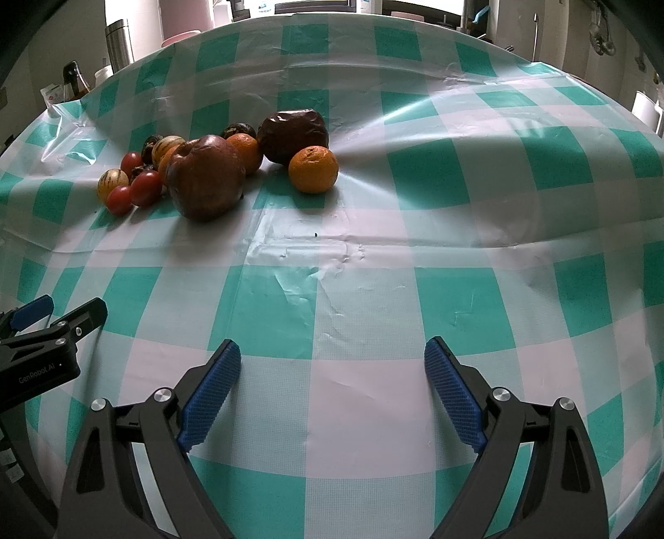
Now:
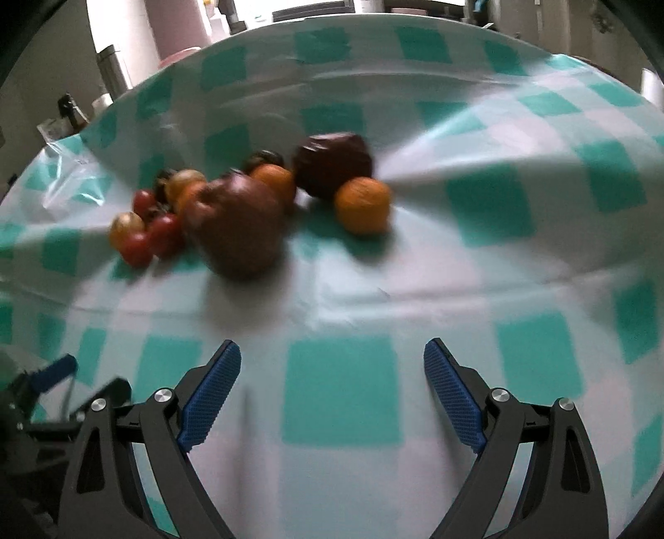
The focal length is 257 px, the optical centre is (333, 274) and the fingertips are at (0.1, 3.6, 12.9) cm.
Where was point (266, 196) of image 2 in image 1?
[231, 153]
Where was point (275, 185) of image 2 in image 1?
[241, 148]
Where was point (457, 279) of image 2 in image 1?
[388, 232]
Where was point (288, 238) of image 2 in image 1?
[248, 194]
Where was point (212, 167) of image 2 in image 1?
[194, 135]
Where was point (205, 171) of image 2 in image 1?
[188, 137]
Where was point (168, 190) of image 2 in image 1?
[154, 152]
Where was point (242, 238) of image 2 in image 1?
[207, 182]
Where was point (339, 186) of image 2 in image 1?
[295, 153]
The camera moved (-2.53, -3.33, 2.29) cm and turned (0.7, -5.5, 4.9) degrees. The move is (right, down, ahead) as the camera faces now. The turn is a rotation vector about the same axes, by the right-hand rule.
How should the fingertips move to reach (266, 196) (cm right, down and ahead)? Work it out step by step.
Same point in image 1: (231, 153)
Lens distortion: too large to triangulate
Depth by eye: about 14.7 cm
Right of the camera: about -4.0 cm
Down from the camera: about -4.7 cm
From the fingertips = (right, down, depth) - fingertips = (-4.0, -4.7, 14.7) - (0.1, 3.6, 12.9) = (-4.1, -8.3, 1.8) cm
Would the fingertips close on that exact spot? no
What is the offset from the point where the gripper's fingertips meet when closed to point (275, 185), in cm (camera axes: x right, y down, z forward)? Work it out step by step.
Same point in image 1: (241, 148)
Lens distortion: too large to triangulate
Depth by eye: about 17.8 cm
Right of the camera: about -4.3 cm
Down from the camera: about -6.6 cm
From the fingertips = (right, down, depth) - fingertips = (-4.3, -6.6, 17.8) - (0.1, 3.6, 12.9) = (-4.4, -10.2, 4.9) cm
Would the fingertips close on that exact spot? no
